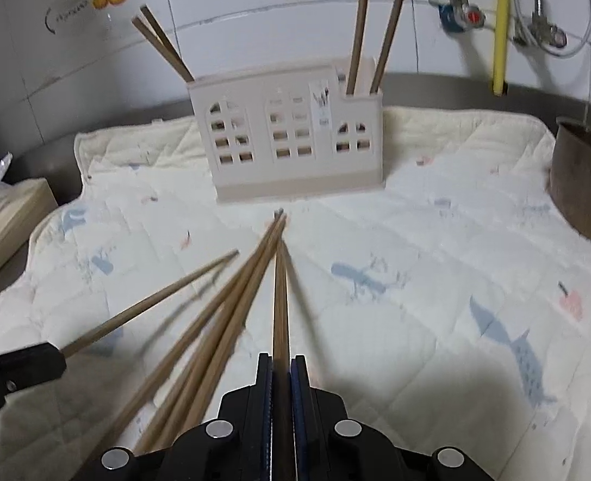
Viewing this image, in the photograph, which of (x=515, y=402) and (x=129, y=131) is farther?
(x=129, y=131)

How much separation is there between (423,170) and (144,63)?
0.43 metres

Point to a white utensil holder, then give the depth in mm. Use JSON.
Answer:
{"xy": [292, 136], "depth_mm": 328}

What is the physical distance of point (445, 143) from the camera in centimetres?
41.7

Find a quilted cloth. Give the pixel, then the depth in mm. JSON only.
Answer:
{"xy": [468, 237], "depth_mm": 275}

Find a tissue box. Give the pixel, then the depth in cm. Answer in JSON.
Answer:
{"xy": [6, 221], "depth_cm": 38.7}

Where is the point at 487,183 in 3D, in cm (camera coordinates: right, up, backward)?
(23.5, 7.5, -35.8)

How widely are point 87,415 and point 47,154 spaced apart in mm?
533

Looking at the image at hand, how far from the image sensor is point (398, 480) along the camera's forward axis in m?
0.06

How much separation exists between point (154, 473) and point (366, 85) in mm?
337

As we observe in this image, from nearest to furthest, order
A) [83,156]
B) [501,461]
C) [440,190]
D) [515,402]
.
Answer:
[501,461]
[515,402]
[440,190]
[83,156]

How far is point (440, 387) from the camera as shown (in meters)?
0.16

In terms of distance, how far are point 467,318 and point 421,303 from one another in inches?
1.40

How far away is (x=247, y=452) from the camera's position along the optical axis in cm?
6.9

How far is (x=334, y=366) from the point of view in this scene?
0.19 meters

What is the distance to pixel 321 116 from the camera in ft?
1.04

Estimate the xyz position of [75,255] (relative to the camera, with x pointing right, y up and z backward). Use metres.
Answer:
(-0.258, -0.011, -0.333)

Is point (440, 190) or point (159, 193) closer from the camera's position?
point (440, 190)

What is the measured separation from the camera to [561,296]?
20.0cm

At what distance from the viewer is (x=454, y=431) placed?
0.460 ft
